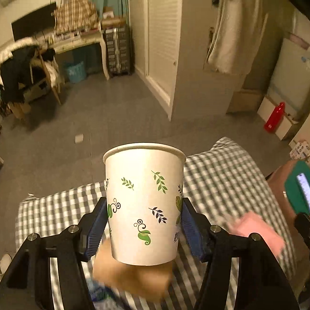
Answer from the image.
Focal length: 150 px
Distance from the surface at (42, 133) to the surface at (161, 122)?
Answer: 109.2 cm
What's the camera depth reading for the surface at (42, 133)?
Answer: 105.8 cm
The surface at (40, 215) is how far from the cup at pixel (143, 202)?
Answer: 27.2 cm
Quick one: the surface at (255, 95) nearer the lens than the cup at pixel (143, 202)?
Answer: No
